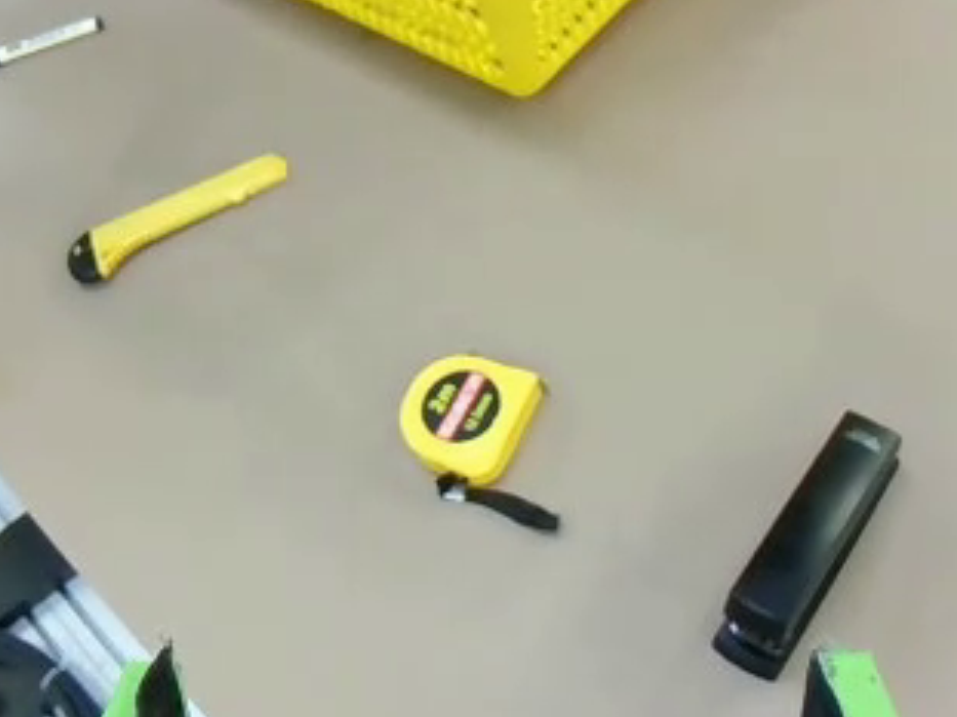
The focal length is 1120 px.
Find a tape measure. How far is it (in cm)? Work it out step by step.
Location: (472, 404)
Endpoints: (466, 354), (483, 507)
Span in pixels = sqrt((483 - 466)^2 + (507 - 354)^2) = 154 px
Real span ≈ 7.5 cm
Depth = focal length * real span / span in pixels = 1120 * 7.5 / 154 = 54.5 cm
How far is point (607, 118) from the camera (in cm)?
63.1
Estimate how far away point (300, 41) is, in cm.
71.9
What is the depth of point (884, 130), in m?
0.589
